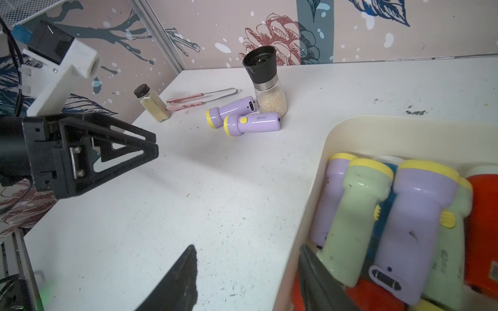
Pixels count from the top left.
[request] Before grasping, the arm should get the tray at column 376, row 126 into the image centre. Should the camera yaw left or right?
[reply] right
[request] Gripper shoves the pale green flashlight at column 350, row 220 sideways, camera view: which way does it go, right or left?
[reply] right
